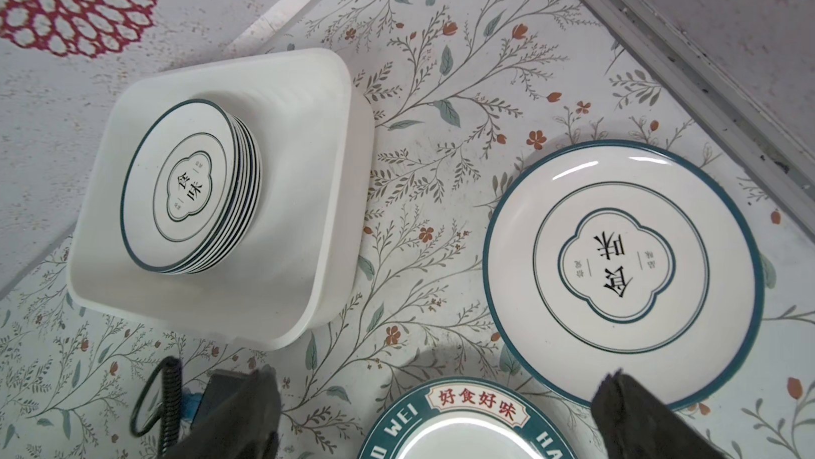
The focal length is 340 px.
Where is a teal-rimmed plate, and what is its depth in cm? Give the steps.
Pixel: (464, 447)
Edges: (364, 444), (567, 444)
Apparent size = 567 − 364 = 203 px
Real size ≈ 15.9 cm
Distance from the camera = focal length × real size / apparent size = 340 × 15.9 / 203 = 26.6 cm
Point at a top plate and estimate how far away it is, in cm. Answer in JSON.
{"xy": [624, 232], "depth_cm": 25.8}
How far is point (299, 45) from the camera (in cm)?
42.6
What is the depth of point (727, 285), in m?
0.229
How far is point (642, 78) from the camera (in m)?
0.276
